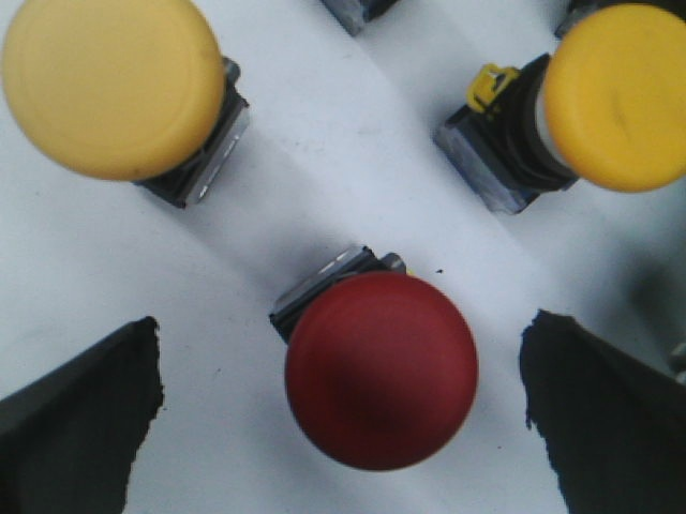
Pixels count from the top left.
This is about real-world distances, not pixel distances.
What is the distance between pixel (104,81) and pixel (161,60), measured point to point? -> Roughly 10 mm
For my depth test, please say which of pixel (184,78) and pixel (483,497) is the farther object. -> Pixel (483,497)
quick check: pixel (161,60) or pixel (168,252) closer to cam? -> Pixel (161,60)
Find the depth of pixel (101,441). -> Roughly 83 mm
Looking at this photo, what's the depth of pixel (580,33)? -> Roughly 108 mm
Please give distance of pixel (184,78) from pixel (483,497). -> Roughly 166 mm
